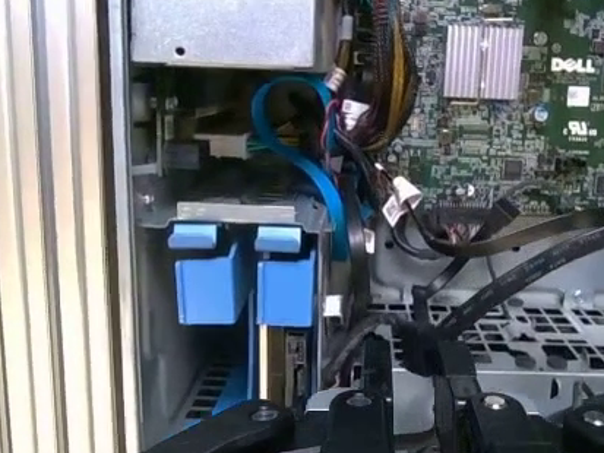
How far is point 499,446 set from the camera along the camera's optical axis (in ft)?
0.325

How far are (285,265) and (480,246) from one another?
0.539 ft

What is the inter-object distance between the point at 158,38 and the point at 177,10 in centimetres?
1.1

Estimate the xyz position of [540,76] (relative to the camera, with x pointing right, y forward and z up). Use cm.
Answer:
(13.9, 32.0, 8.8)

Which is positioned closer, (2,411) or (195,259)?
(195,259)

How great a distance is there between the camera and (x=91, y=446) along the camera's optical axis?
43.2cm

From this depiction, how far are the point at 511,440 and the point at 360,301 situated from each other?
176 mm

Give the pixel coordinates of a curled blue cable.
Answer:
(322,181)

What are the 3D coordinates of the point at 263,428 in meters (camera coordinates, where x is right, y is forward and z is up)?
(-0.007, 0.110, -0.037)

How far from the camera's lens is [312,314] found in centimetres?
22.7

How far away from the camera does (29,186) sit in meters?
0.387

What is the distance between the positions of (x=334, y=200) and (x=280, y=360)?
0.072 m

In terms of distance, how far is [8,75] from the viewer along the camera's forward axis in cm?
37.2

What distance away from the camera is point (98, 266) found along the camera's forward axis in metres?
0.400

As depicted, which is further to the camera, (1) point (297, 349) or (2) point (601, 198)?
(2) point (601, 198)

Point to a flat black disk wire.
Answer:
[540, 256]

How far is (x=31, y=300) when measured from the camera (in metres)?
0.407

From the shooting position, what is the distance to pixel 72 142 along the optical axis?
0.380 meters

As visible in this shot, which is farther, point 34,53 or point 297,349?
point 34,53
